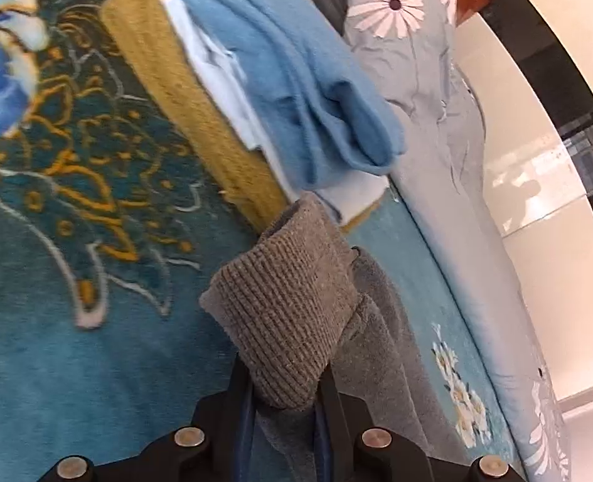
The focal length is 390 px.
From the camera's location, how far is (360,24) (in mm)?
597

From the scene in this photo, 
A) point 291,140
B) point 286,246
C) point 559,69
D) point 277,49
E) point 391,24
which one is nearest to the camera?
point 286,246

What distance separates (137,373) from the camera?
0.503 feet

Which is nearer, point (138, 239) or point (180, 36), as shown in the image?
point (138, 239)

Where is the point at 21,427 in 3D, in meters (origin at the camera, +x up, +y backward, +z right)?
(-0.067, -0.102, -0.100)

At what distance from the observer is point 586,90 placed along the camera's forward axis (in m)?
1.36

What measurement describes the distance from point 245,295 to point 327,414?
0.122ft

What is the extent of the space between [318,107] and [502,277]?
3.000 feet

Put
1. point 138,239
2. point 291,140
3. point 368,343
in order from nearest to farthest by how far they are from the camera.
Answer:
1. point 368,343
2. point 138,239
3. point 291,140

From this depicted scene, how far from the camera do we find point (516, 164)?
1621 mm

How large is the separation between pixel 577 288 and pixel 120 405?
208.1 centimetres

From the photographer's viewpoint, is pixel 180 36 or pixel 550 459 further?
pixel 550 459

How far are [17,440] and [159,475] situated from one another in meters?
0.09

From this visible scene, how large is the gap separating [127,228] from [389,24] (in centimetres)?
61.2

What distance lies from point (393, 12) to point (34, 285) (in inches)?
26.93

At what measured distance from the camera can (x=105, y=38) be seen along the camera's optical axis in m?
0.23

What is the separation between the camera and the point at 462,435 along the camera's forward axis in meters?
0.44

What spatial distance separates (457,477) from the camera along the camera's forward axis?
6.7cm

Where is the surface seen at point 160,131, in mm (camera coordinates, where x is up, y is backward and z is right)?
(75, -243, -91)

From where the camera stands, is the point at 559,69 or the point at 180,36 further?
the point at 559,69

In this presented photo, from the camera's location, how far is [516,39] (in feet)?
4.85

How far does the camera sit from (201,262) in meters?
0.22

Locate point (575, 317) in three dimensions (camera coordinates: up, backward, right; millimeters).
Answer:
(-368, -1594, 1451)
